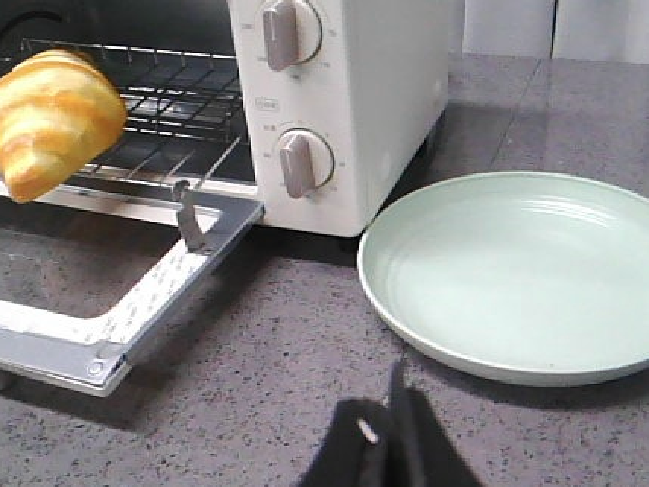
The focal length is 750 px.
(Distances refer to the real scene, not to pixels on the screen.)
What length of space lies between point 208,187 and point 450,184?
0.516ft

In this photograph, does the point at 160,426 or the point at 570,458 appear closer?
the point at 570,458

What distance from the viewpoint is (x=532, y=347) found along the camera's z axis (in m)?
0.386

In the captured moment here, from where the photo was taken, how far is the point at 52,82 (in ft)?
1.433

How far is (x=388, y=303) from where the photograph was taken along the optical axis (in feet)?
1.377

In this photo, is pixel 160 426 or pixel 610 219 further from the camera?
pixel 610 219

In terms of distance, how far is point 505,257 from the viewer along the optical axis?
455 millimetres

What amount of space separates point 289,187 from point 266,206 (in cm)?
4.4

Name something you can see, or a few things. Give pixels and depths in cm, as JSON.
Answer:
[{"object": "green plate", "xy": [538, 273], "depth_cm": 44.0}]

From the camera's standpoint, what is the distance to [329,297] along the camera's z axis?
44.4 cm

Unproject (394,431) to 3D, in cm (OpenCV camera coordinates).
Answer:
(0.9, 2.5, 9.9)

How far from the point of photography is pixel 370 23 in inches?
15.85

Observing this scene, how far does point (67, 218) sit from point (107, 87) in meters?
0.130

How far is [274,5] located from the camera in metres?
0.381

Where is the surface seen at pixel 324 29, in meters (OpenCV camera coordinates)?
(0.000, -0.108, 0.382)

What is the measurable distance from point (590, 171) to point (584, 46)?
236mm

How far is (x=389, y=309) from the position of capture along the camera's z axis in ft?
1.359

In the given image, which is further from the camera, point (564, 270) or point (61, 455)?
point (564, 270)
